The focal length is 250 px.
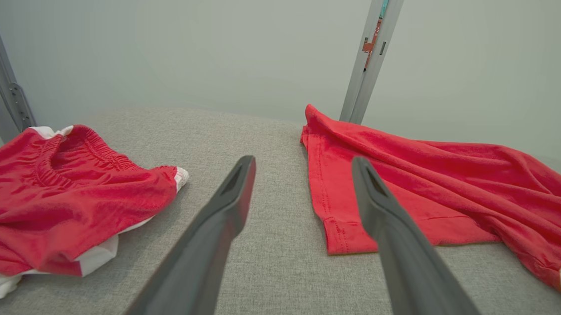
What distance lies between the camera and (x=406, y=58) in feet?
2.14

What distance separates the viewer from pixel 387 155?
0.980 feet

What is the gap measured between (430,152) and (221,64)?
0.57m

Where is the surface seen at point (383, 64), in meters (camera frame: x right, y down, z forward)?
(0.293, -0.265, 0.666)

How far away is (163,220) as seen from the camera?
0.741ft

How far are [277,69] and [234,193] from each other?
0.65m

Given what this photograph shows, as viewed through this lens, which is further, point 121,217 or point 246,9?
point 246,9

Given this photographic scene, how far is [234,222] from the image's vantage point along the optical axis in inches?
3.17

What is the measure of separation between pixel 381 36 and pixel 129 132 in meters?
0.63

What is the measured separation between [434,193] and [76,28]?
0.89 metres

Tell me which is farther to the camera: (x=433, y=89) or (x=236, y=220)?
(x=433, y=89)

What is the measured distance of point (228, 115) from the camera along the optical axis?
17.32 inches

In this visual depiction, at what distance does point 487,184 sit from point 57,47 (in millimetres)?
1015

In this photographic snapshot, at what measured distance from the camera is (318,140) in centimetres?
33.1

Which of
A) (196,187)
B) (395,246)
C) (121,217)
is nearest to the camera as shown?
(395,246)

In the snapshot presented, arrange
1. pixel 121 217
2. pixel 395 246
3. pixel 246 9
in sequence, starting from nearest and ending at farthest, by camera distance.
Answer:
pixel 395 246
pixel 121 217
pixel 246 9

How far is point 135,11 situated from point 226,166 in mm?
580

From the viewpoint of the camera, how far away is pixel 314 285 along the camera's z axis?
19.3 centimetres

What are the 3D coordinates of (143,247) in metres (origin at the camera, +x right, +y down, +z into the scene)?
(-0.111, 0.073, 0.204)

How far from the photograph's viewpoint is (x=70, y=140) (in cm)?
29.3

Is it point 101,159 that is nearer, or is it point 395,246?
point 395,246

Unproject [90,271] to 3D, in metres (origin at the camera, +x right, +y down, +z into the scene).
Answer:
(-0.131, 0.079, 0.172)

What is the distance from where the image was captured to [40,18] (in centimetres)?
62.3
